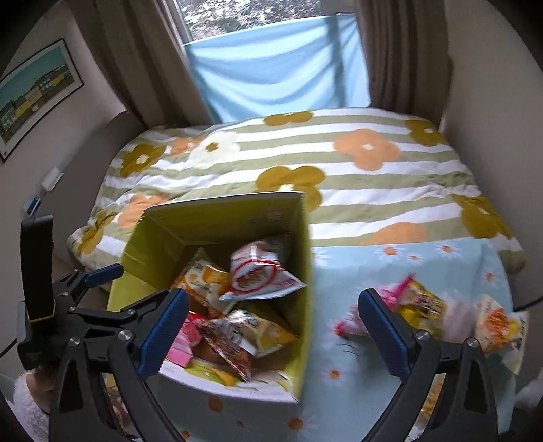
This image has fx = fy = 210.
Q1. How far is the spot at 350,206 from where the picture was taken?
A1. approx. 627 millimetres

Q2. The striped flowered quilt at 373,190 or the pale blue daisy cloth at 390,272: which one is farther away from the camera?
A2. the striped flowered quilt

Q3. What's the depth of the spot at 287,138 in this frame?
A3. approx. 888 millimetres

